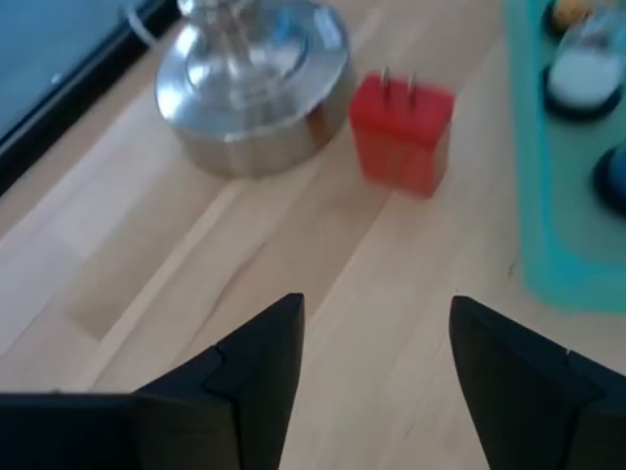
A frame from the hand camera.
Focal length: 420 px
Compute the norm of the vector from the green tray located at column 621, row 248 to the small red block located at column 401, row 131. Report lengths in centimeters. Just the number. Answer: 12.3
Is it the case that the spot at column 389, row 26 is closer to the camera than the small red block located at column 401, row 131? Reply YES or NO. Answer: NO
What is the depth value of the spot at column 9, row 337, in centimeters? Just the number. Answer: 25.0
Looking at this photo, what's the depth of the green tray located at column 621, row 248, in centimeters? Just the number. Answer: 19.7
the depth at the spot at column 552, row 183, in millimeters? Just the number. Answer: 220
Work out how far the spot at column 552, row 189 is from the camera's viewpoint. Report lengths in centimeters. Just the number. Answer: 21.8
